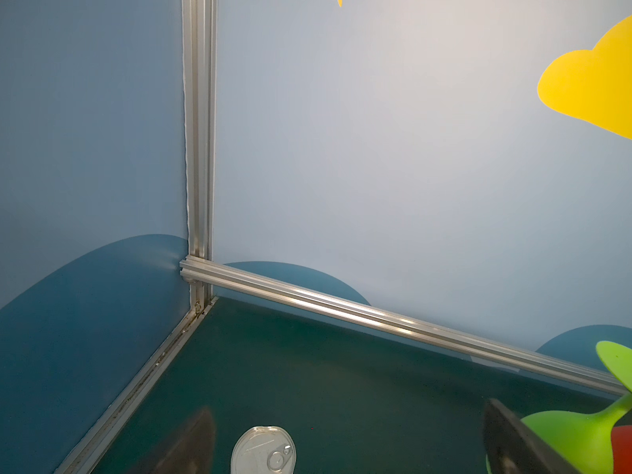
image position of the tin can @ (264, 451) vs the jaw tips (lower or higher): lower
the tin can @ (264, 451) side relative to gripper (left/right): left
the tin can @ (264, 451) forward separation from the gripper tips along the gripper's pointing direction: 0.128 metres
